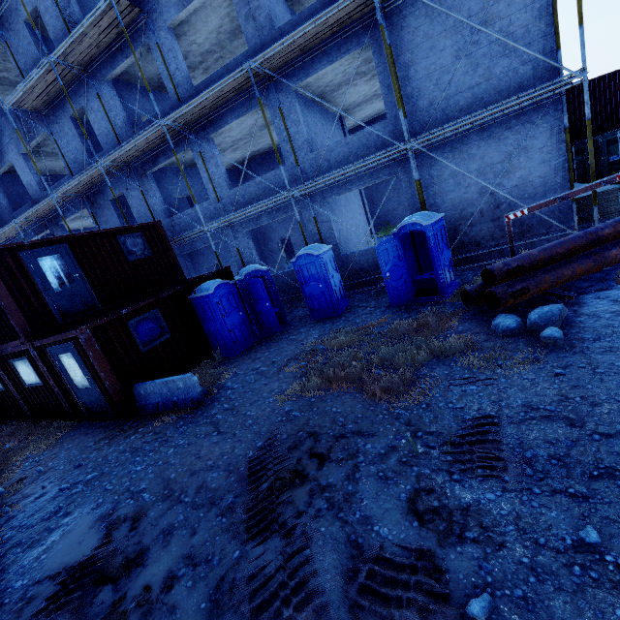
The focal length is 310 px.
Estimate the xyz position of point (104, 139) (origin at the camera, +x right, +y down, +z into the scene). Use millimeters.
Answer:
(-9816, -8107, 14781)

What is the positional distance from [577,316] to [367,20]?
1010 cm

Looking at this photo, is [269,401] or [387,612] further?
[269,401]

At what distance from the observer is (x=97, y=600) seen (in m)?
3.69

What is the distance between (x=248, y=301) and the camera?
1055 centimetres

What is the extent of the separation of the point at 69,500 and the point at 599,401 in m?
8.41

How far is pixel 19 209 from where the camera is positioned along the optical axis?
18.9m

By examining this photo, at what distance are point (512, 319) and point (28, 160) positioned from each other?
24355mm

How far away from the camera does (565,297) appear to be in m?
6.46

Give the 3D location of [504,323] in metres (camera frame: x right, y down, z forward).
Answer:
(3.81, 0.26, 6.09)

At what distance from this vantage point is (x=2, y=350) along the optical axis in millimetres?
9219

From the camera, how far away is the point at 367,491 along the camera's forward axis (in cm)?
375

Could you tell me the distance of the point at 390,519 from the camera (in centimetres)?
336

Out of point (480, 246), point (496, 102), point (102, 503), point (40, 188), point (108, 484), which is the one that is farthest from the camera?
point (40, 188)

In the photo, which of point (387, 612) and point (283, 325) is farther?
point (283, 325)

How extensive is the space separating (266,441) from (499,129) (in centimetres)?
1088

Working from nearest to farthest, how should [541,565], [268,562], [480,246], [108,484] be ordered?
1. [541,565]
2. [268,562]
3. [108,484]
4. [480,246]

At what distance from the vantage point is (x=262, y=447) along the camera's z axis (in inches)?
204

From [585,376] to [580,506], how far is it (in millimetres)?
2123

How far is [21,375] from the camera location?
9281 mm

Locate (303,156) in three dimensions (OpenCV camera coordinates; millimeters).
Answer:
(-239, -5820, 11750)

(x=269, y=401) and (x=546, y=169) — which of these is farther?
(x=546, y=169)

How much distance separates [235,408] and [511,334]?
5763 mm
